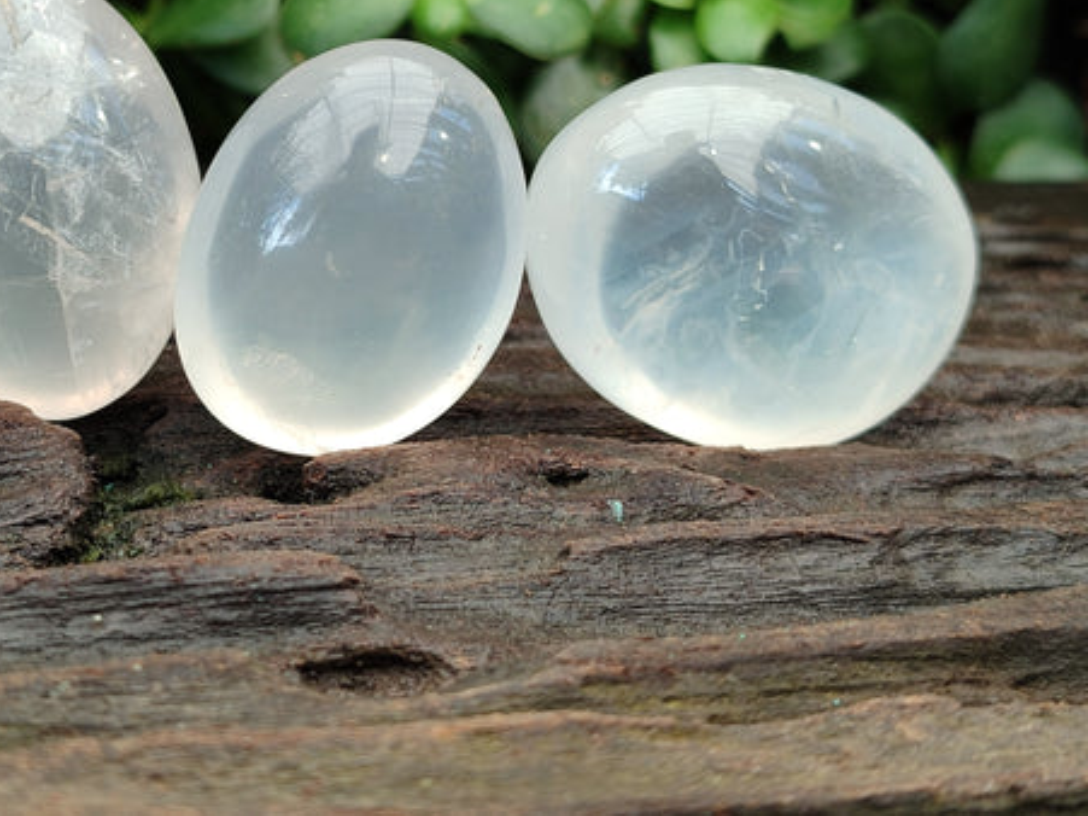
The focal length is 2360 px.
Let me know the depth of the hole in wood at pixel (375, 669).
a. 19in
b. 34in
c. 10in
c
